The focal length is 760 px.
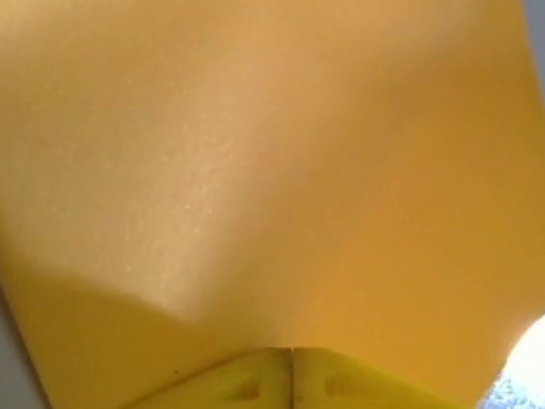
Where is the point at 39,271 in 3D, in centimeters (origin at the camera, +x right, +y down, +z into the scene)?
(-2.0, 0.6, 6.8)

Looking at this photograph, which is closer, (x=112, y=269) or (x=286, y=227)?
(x=112, y=269)

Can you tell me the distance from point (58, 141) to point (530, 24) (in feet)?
0.344

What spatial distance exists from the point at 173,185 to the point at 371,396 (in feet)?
0.098

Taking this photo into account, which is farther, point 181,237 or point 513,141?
point 513,141

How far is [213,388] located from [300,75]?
1.42 inches

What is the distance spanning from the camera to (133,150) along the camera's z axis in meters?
0.072

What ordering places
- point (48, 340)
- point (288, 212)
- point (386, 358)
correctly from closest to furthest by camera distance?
point (48, 340), point (288, 212), point (386, 358)

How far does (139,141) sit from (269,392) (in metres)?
0.030

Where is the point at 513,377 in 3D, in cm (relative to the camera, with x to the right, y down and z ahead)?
(5.8, 4.1, 18.8)

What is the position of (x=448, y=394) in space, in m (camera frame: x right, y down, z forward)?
(0.034, 0.036, 0.151)

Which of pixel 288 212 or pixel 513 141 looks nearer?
pixel 288 212

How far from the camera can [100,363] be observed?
77 mm

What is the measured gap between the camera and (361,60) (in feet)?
0.320

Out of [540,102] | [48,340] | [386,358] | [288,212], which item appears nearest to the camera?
[48,340]

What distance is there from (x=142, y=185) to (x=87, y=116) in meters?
0.010

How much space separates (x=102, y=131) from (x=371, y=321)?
0.206 feet

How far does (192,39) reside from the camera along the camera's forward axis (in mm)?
74

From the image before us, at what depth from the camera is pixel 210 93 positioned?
7.8cm

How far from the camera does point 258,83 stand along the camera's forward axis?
0.272 ft

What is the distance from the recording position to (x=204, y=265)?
84 mm

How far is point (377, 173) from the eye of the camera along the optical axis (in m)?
0.108

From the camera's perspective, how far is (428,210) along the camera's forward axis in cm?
12.4
